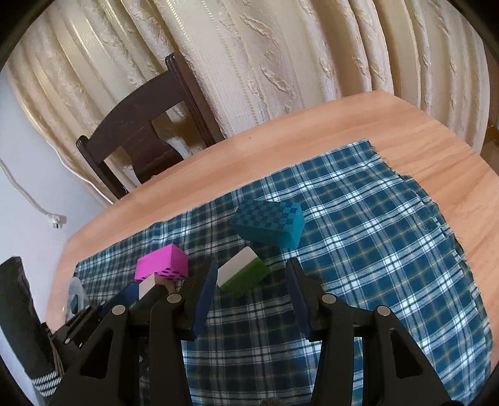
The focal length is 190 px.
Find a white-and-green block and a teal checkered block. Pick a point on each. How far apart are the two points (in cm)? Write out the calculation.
White-and-green block: pixel (243, 275), depth ≈ 14.2 cm
Teal checkered block: pixel (270, 223), depth ≈ 15.6 cm
Gap in the image plane ≈ 4.4 cm
Depth gap = 15.6 - 14.2 = 1.4 cm
Straight-line distance = sqrt(gap in the image plane^2 + depth gap^2) = sqrt(4.4^2 + 1.4^2) = 4.6 cm
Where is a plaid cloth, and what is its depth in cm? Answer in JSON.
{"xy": [374, 250], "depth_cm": 13.0}
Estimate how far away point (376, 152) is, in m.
0.190
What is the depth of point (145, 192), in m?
0.368
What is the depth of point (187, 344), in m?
0.138
